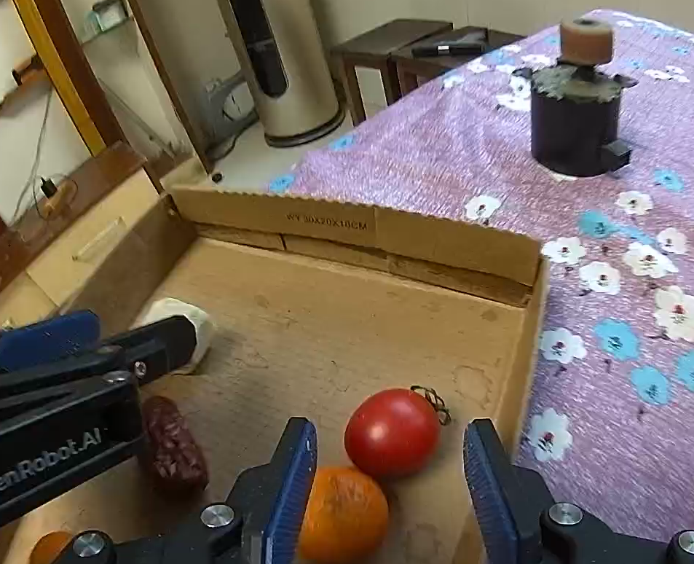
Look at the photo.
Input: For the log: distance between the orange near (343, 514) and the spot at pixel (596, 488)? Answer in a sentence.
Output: It comes to 3.6 inches.
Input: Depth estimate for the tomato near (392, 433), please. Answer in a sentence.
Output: I'd estimate 5.4 inches.
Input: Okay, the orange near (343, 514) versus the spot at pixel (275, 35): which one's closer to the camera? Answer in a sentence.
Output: The orange near (343, 514) is closest.
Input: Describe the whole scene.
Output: A shallow cardboard box holds a red tomato, orange fruit, a wrinkled dark red item and a pale lump, with black and blue gripper parts reaching over it. Beside it is a surface covered with a purple floral cloth, with a dark cylindrical object on it. Dark wooden stools and a tall beige appliance stand in the background.
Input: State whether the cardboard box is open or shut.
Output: The cardboard box is open.
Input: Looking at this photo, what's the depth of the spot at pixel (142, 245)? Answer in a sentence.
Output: I'd say 9.1 inches.
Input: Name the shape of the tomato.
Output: Round, slightly oval
